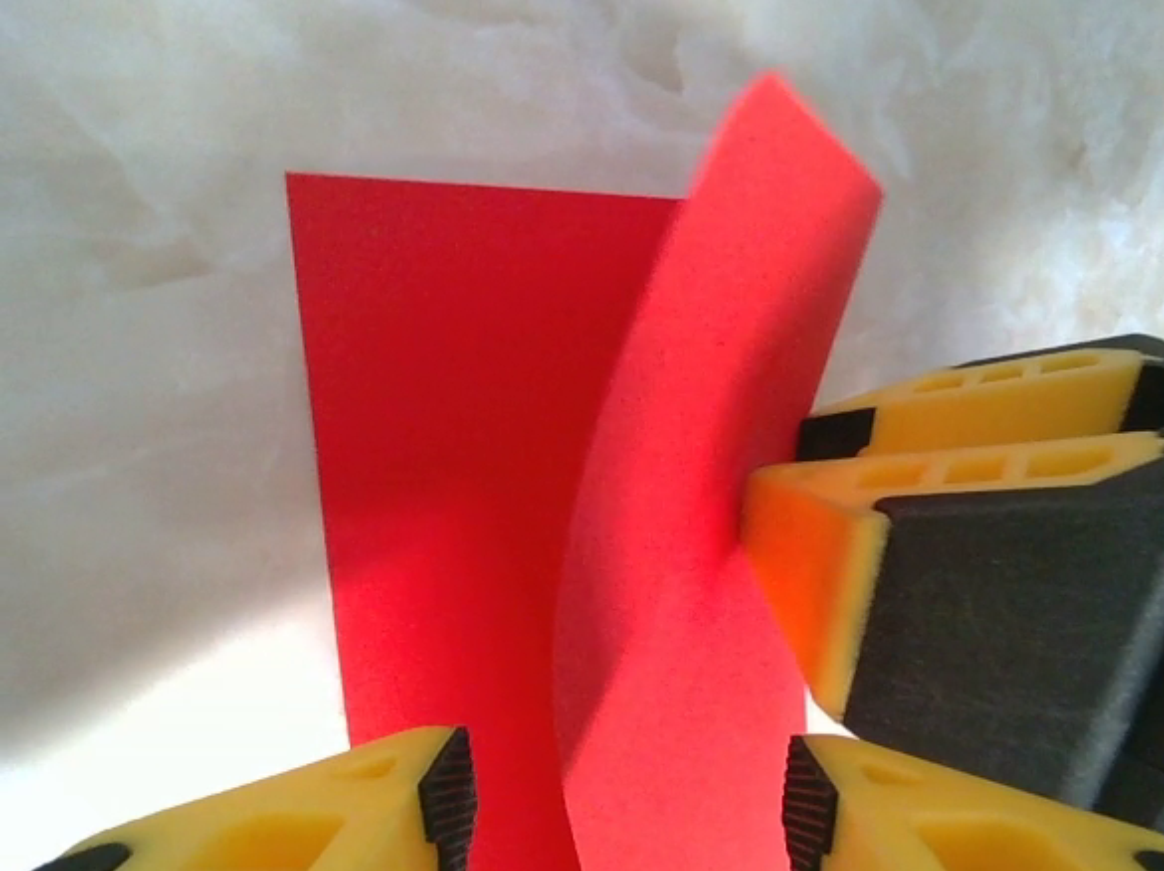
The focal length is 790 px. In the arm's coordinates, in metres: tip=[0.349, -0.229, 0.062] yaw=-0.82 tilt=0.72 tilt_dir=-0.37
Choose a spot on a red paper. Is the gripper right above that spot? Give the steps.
Red paper: at (679, 681)
Going straight down, the gripper lands at: (452, 650)
Error right in the image: about 0.050 m
Error up in the image: about -0.018 m
Image right, in the arm's axes = (cos(yaw), sin(yaw)) = (cos(-0.82), sin(-0.82)) = (0.682, -0.731)
Image up, in the arm's axes = (-sin(yaw), cos(yaw)) = (0.731, 0.682)
Move = error right * image right + error up * image up = 0.050 * (0.682, -0.731) + (-0.018) * (0.731, 0.682) = (0.021, -0.049) m
New position = tip + move = (0.349, -0.229) + (0.021, -0.049) = (0.370, -0.278) m
Length of the move = sqrt(0.021^2 + (-0.049)^2) = 0.053 m
Lined up (within 0.02 m)? 0.053 >= 0.02, so no
